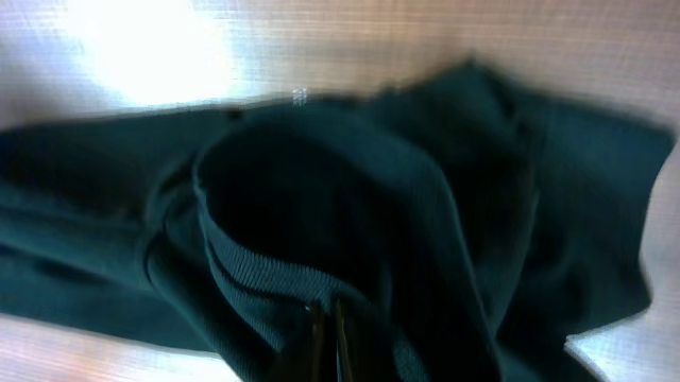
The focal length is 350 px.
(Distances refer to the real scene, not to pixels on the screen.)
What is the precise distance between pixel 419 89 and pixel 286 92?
0.082 metres

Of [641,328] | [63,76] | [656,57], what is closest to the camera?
[656,57]

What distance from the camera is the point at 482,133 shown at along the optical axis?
203 mm

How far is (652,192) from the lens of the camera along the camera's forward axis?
19.5 centimetres

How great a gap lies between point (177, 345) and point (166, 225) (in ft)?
0.403

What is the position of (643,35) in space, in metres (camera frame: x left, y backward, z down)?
(-0.157, -0.175, -0.079)

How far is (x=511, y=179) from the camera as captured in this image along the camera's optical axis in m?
0.202

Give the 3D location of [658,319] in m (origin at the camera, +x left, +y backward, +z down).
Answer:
(-0.203, -0.216, 0.082)

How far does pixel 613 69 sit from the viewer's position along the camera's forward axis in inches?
7.14

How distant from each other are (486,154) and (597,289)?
11.0 centimetres

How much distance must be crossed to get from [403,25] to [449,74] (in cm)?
3.8

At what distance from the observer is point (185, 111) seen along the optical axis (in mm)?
238

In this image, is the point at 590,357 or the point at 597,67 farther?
the point at 590,357

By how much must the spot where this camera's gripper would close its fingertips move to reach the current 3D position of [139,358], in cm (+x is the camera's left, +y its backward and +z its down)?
(18.6, -22.8, 12.5)

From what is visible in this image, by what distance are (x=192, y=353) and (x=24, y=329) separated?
0.618ft

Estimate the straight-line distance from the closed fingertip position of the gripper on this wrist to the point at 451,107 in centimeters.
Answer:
15.2

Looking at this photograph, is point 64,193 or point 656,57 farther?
point 64,193

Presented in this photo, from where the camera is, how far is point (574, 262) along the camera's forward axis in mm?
208

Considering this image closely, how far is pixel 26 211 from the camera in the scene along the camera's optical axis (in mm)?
262

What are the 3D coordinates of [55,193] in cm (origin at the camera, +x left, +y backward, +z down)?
(21.5, -26.1, 0.3)

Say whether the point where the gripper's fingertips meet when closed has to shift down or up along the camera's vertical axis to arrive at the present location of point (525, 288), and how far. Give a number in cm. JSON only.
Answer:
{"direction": "down", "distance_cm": 2.7}

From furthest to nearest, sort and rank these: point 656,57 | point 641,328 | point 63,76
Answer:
point 63,76 → point 641,328 → point 656,57

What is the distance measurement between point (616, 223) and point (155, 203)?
30.2cm

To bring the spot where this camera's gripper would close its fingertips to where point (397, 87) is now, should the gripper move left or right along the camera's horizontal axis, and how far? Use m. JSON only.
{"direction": "right", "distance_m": 0.037}

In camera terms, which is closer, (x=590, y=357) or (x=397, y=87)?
(x=397, y=87)

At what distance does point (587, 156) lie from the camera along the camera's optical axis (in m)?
0.194

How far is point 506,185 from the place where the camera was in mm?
202
